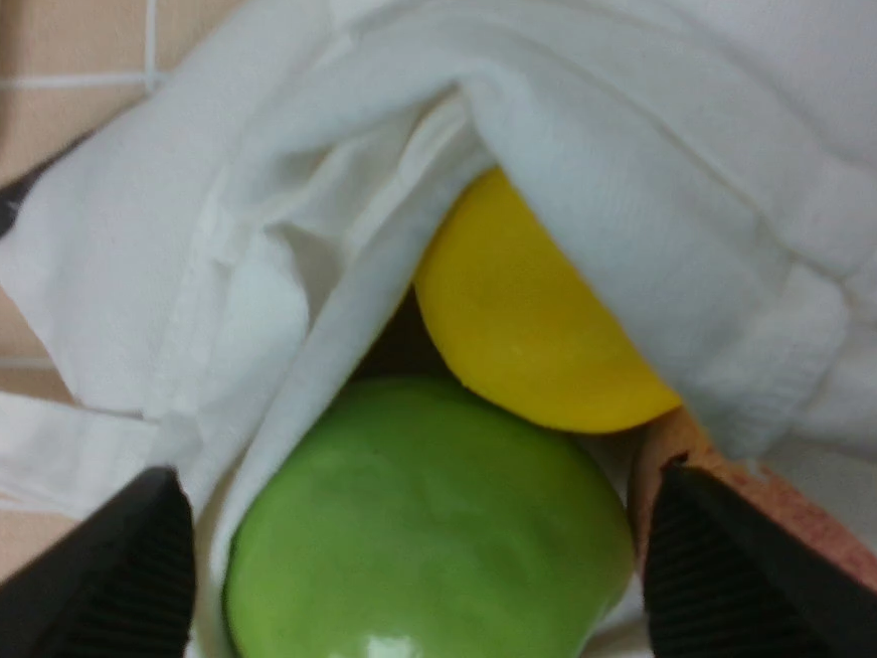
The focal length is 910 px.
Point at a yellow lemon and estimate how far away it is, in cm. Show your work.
Pixel: (537, 349)
Endpoints: (441, 225), (602, 432)
Size in pixels = √((602 − 441)² + (432 − 225)²) = 262 px
Real size ≈ 4.8 cm
Distance = focal length × real size / size in pixels = 910 × 4.8 / 262 = 16.7 cm
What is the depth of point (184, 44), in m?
0.24
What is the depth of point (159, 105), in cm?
22.3
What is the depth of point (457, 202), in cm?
17.0
